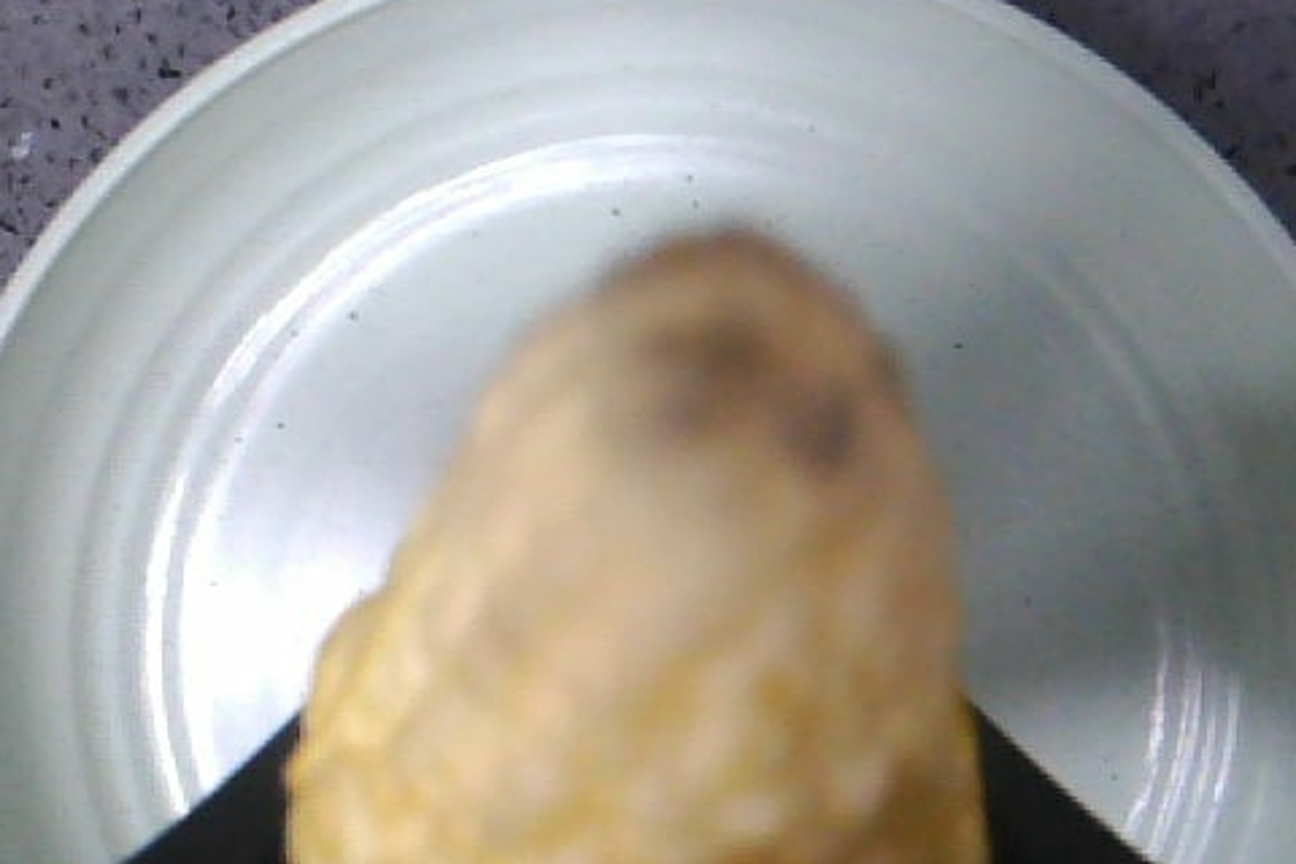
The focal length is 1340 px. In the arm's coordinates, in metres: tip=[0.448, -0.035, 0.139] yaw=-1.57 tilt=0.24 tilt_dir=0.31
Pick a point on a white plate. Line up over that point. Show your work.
White plate: pixel (228, 368)
Where the gripper would land: (649, 771)
Error right in the image ≈ -0.065 m
Error up in the image ≈ 0.028 m
Image right, in the arm's axes = (cos(yaw), sin(yaw)) = (cos(-1.57), sin(-1.57)) = (0.001, -1.000)
Image up, in the arm's axes = (-sin(yaw), cos(yaw)) = (1.000, 0.001)
Move = error right × image right + error up × image up = -0.065 × (0.001, -1.000) + 0.028 × (1.000, 0.001) = (0.028, 0.065) m
New position = tip + move = (0.448, -0.035) + (0.028, 0.065) = (0.476, 0.030) m
Distance to move = √(0.028² + 0.065²) = 0.071 m
Lined up already (within 0.02 m)? 0.071 ≥ 0.02, so no
